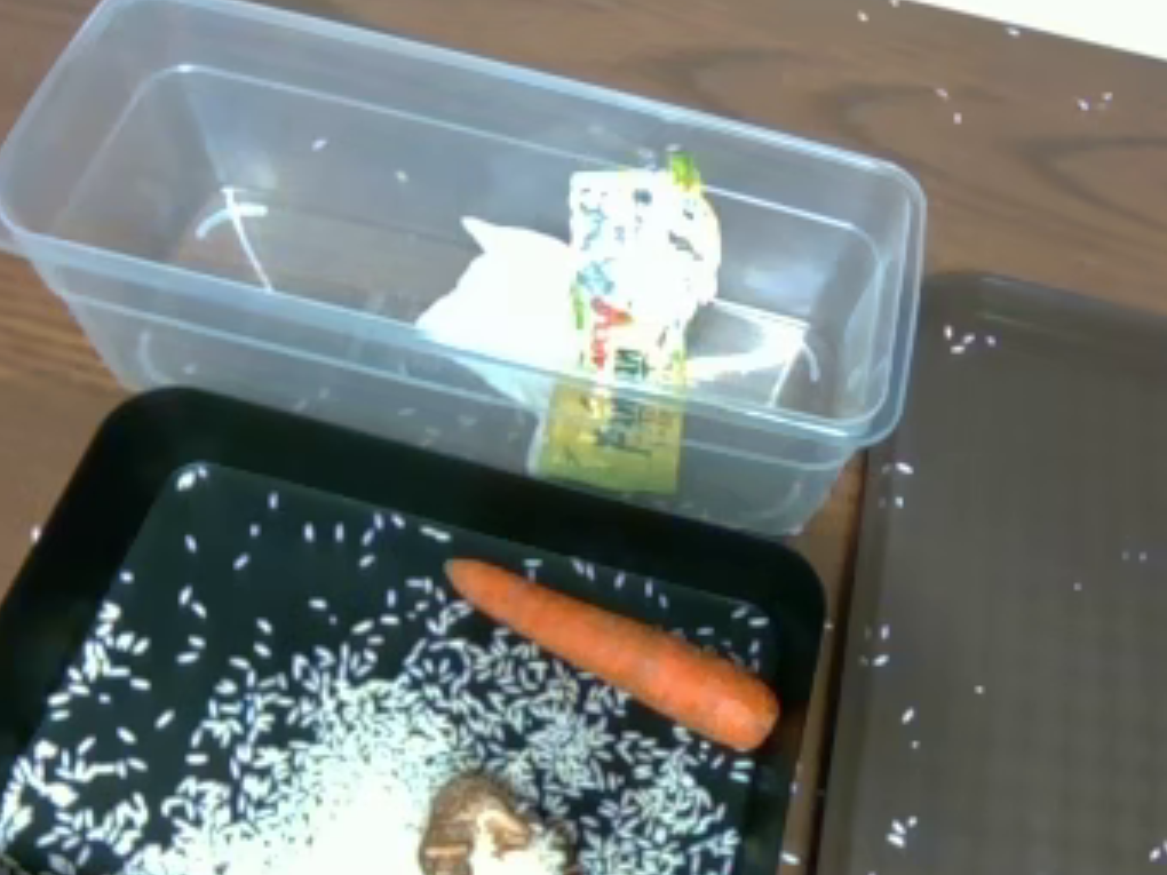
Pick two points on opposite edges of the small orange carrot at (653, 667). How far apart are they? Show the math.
Physical size ≈ 13.7 cm
Opposite edges: (447, 564), (773, 727)
Size in the image = √((773 − 447)² + (727 − 564)²) = 364 px
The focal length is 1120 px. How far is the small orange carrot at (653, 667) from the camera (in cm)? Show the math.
Distance = focal length × physical size ÷ size in the image = 1120 × 13.7 ÷ 364 = 42.2 cm
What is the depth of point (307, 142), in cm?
46.6
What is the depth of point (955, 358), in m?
0.52
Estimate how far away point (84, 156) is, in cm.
40.6
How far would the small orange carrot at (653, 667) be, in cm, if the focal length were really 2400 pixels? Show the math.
Distance = focal length × physical size ÷ size in the image = 2400 × 13.7 ÷ 364 = 90.3 cm
